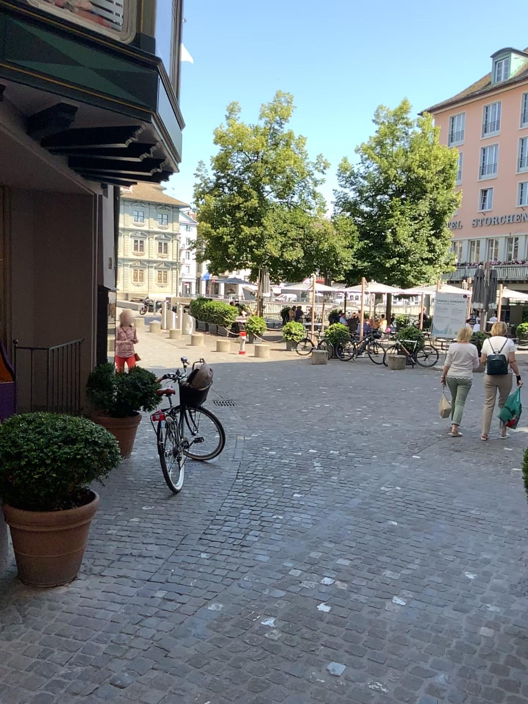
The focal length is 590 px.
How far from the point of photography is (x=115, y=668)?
271cm

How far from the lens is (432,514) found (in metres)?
4.98

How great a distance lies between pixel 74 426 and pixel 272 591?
156 cm

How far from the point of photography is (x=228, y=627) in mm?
3102

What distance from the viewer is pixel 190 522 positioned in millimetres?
4641

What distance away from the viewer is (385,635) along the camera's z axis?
308cm

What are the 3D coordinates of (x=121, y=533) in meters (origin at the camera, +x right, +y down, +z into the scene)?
(-1.07, 1.36, 4.34)

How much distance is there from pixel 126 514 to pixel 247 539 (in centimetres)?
108

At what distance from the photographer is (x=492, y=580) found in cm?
377

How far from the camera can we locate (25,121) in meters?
4.24

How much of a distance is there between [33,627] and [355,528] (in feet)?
8.11

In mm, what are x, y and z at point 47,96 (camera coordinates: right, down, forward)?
(-1445, -1678, 3879)

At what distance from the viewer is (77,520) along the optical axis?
345 cm

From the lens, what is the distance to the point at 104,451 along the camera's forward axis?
3.61 meters

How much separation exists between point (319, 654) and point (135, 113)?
12.3 ft

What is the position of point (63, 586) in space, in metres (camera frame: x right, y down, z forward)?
(-1.20, 1.40, 3.49)
